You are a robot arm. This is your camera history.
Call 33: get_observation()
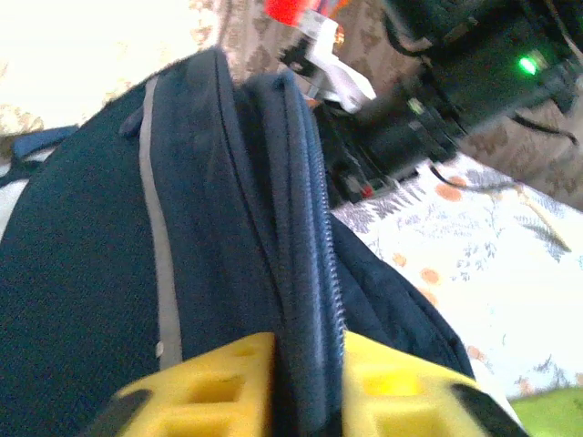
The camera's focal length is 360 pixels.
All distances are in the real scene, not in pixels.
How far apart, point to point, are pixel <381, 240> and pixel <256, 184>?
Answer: ~33.8 cm
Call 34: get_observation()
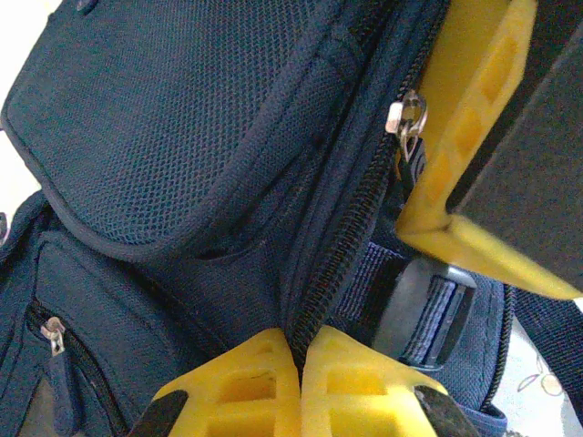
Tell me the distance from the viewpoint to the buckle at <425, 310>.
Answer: It's roughly 9.5 cm from the lens.
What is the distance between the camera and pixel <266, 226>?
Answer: 9.5 cm.
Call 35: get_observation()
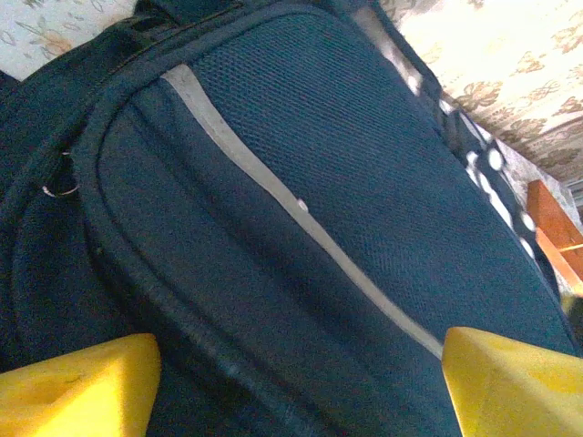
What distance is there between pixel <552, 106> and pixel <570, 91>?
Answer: It's about 3.1 cm.
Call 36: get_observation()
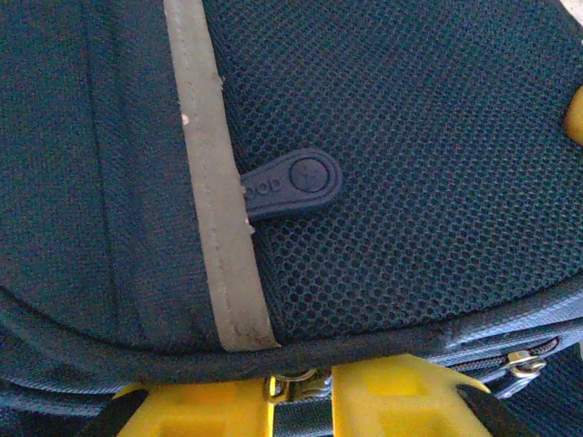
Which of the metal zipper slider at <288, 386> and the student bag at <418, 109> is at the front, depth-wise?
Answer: Closer: the metal zipper slider
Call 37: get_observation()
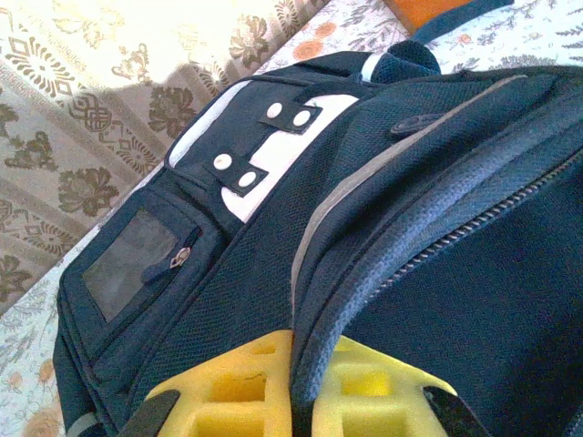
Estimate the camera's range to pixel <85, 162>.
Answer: Roughly 40.4 cm from the viewpoint.
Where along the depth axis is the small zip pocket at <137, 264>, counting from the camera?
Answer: I'd say 25.3 cm.
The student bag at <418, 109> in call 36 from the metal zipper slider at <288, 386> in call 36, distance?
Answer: My estimate is 8.9 cm.
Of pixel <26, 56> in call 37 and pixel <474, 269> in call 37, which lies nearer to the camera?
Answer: Pixel <474, 269> in call 37.
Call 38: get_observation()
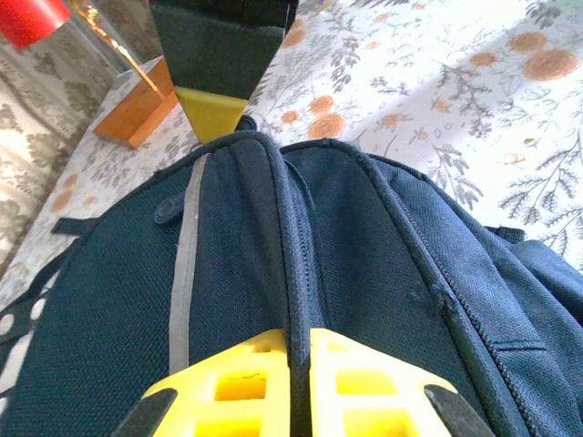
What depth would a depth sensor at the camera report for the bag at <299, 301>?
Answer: About 8.9 cm from the camera.
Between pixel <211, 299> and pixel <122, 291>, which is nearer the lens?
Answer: Pretty sure it's pixel <211, 299>.
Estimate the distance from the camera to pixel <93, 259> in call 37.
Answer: Looks like 27.7 cm.
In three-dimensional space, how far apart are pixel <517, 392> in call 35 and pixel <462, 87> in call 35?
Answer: About 55.1 cm apart.
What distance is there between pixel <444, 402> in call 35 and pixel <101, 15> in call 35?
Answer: That's roughly 29.4 cm.
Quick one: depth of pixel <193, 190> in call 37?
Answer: 27.4 cm.
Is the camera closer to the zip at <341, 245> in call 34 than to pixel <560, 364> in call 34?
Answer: yes
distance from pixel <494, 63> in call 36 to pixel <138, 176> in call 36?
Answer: Roughly 11.5 cm.
